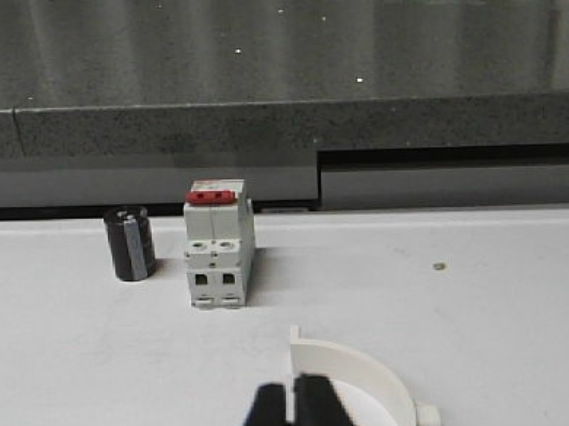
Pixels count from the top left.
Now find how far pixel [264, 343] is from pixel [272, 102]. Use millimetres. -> about 188 millimetres
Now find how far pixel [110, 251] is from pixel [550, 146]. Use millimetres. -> about 342 millimetres
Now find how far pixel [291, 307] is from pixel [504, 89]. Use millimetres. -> about 222 millimetres
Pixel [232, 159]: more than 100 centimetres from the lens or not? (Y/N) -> N
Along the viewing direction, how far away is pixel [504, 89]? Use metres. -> about 0.523 metres
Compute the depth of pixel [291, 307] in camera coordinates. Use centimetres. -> about 46.4 centimetres
